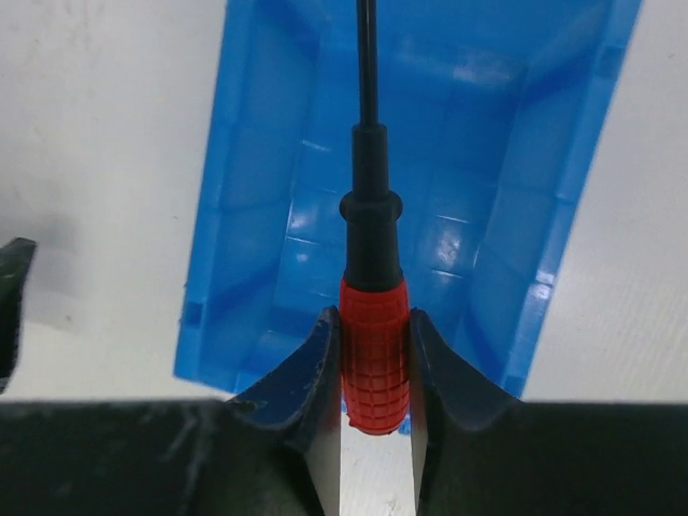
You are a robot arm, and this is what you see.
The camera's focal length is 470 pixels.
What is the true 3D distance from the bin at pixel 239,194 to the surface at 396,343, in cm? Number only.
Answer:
11.8
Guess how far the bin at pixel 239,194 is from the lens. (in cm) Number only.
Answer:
21.6
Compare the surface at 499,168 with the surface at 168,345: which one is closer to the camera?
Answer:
surface at 499,168
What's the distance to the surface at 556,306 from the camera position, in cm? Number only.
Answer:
29.5
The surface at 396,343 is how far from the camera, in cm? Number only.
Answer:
13.0
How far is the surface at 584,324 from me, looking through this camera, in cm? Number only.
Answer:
29.5
